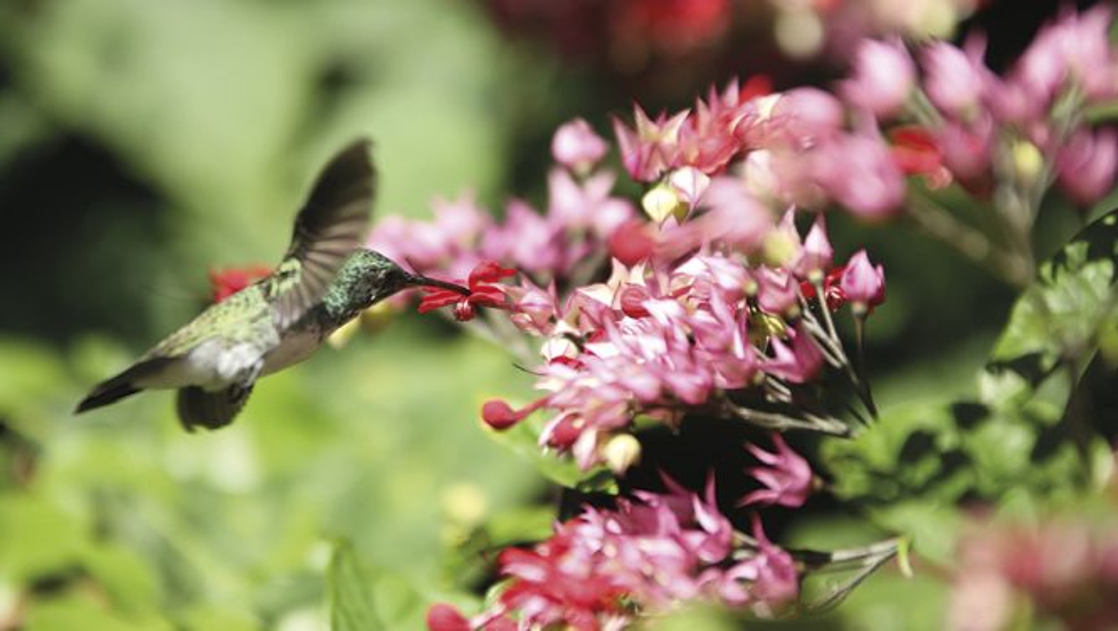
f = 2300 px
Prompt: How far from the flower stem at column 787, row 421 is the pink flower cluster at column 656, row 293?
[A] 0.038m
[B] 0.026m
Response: A

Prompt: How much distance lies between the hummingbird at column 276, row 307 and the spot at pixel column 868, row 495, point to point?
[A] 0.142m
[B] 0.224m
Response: A

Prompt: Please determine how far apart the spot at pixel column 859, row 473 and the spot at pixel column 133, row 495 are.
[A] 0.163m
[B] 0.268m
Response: B

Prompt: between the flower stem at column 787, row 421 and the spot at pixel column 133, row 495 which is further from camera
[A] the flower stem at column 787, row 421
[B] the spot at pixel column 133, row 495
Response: B

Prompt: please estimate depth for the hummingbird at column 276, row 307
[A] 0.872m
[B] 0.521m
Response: B

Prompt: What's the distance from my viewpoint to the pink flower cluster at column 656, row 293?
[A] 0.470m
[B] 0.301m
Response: A

